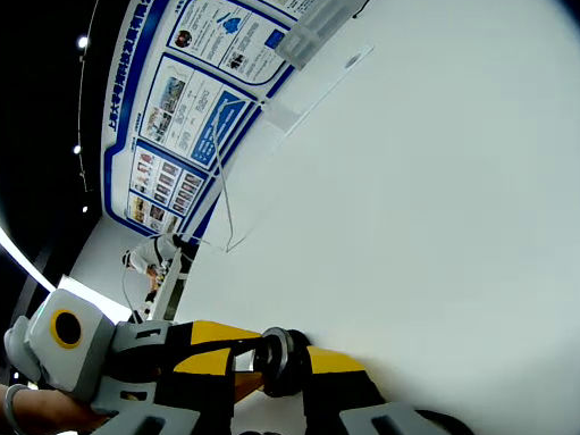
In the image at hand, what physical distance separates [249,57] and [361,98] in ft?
6.486

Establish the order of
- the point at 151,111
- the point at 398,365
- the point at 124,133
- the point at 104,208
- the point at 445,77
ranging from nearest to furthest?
the point at 398,365, the point at 445,77, the point at 151,111, the point at 124,133, the point at 104,208

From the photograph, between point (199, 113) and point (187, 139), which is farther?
point (187, 139)

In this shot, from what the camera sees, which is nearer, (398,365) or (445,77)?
(398,365)

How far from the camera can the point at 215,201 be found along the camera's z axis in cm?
311.2

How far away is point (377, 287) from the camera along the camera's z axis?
11.2cm

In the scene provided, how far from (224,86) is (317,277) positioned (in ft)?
7.435

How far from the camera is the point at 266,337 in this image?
131mm

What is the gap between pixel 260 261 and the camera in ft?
0.847

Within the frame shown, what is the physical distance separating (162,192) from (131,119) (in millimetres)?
1184

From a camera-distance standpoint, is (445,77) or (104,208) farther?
(104,208)

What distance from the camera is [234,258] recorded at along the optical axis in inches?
13.75

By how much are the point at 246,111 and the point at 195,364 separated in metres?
2.369

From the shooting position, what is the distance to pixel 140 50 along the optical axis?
5.128 feet

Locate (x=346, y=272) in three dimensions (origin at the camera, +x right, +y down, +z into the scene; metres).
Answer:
(0.034, 0.032, 0.138)

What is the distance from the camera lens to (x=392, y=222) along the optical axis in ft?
0.415

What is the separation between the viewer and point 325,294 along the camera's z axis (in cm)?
14.3

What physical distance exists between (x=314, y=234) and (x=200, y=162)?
9.082 ft

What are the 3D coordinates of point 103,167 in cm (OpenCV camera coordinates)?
(-274.4, -82.2, 275.0)

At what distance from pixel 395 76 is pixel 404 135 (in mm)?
100

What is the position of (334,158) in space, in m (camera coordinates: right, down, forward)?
(0.043, -0.058, 0.227)

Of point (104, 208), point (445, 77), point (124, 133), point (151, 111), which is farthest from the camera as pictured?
point (104, 208)

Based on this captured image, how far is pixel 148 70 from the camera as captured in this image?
1.748 metres
